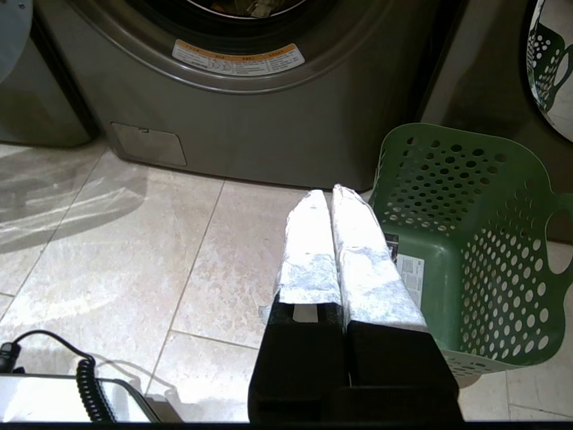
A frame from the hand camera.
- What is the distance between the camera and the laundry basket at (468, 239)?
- Roughly 83.0 cm
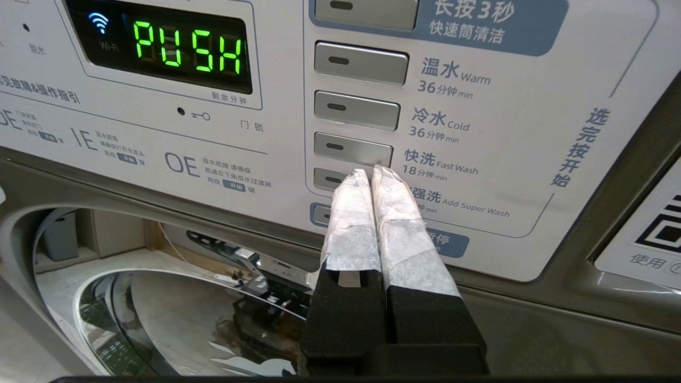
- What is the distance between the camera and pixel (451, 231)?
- Roughly 14.6 cm
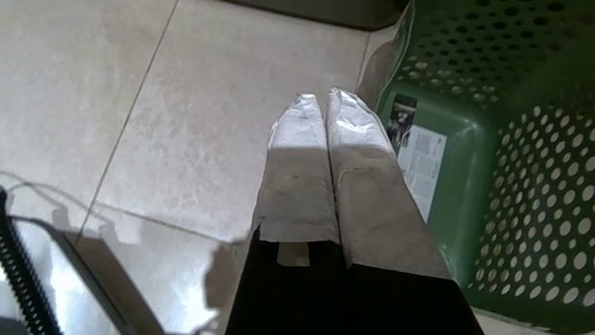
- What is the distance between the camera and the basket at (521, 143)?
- Roughly 76.5 cm
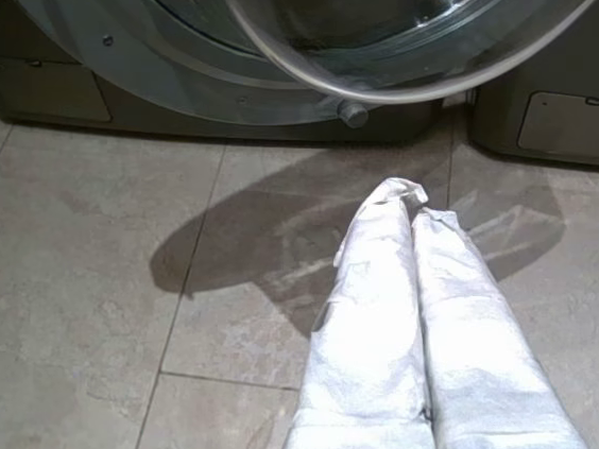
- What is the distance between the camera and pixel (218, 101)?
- Roughly 57.9 cm
